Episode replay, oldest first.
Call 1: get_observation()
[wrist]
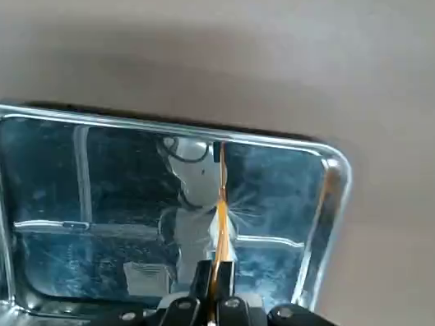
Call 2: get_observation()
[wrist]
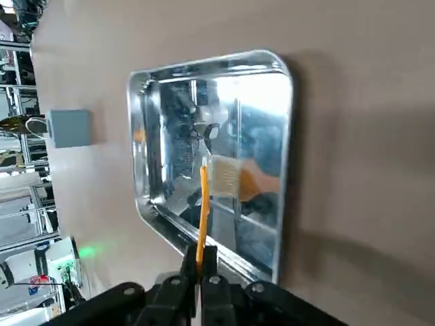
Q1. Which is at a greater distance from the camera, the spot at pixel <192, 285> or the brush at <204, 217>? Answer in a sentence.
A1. Between the spot at pixel <192, 285> and the brush at <204, 217>, the one lying at greater depth is the brush at <204, 217>.

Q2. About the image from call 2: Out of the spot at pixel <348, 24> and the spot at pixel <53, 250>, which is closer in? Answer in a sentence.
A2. Between the spot at pixel <53, 250> and the spot at pixel <348, 24>, the nearer to the camera turns out to be the spot at pixel <348, 24>.

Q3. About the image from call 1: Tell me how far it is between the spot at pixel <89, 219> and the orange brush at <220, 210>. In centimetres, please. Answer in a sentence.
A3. Measured point to point, the spot at pixel <89, 219> and the orange brush at <220, 210> are 12 cm apart.

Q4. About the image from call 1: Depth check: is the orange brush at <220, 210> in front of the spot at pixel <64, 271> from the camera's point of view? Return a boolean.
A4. true

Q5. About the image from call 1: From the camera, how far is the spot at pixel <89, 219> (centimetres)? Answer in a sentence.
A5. Along the camera's viewing axis, the spot at pixel <89, 219> is 26 cm out.

